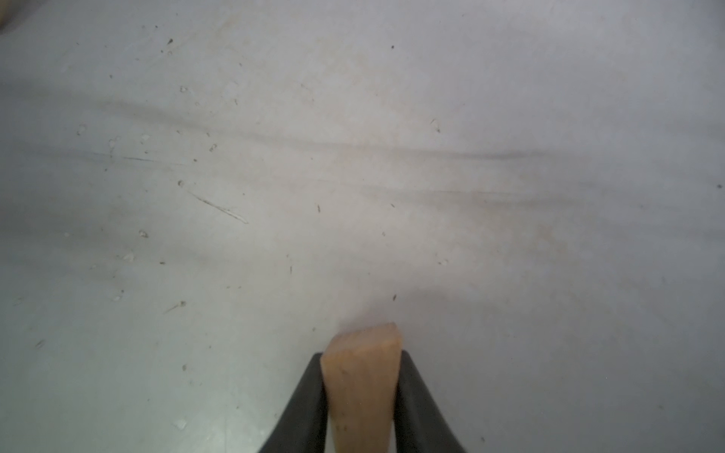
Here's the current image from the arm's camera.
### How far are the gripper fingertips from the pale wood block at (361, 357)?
17 mm

